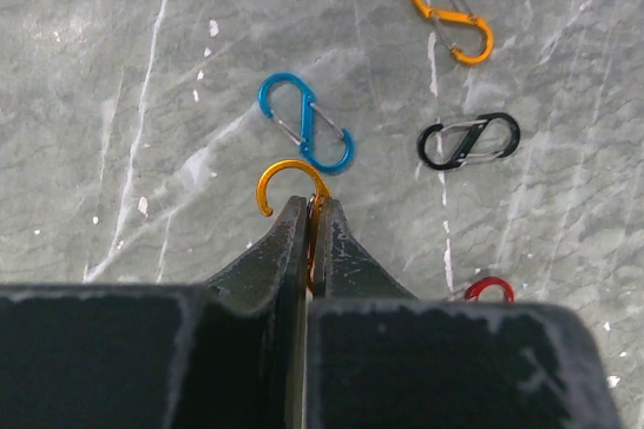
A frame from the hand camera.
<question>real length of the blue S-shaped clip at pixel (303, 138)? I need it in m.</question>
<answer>Maybe 0.052 m.</answer>
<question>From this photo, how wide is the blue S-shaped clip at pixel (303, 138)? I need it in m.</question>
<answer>Probably around 0.018 m.</answer>
